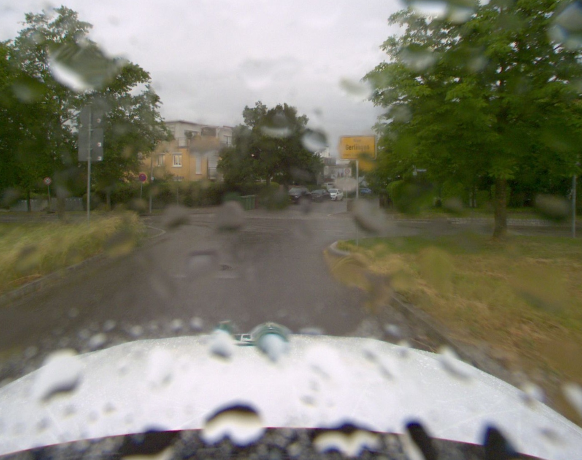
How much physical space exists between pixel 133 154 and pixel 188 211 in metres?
10.5

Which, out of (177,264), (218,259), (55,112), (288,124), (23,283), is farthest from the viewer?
(288,124)

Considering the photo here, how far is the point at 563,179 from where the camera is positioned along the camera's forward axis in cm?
2623

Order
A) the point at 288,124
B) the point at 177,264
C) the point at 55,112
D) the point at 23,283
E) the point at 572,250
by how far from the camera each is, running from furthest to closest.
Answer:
the point at 288,124 → the point at 55,112 → the point at 572,250 → the point at 177,264 → the point at 23,283

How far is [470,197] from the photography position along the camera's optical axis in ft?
97.3

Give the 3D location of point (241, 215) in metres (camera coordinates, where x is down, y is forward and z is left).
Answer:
(-1.01, 27.35, 3.45)

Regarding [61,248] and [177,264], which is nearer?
[61,248]

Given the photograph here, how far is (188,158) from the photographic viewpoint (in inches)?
1555

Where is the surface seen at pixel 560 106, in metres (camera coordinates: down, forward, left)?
(-3.56, 12.35, -7.64)

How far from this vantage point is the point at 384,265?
24.0 feet

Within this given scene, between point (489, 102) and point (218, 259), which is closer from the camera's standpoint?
point (218, 259)

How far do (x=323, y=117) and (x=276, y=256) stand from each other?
4142mm

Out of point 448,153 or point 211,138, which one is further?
point 211,138

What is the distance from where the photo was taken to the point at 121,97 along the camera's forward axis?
1987 centimetres

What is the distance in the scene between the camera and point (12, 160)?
20663 millimetres

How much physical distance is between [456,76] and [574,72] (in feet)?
8.26

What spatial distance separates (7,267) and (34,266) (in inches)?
31.9

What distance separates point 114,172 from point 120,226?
25.7 feet

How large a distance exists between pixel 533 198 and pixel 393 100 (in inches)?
912

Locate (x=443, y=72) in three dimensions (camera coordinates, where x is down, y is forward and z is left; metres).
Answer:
(-4.25, 11.26, -4.08)

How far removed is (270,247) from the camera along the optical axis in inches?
423

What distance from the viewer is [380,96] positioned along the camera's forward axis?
12.3m

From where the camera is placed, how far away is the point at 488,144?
35.0 ft
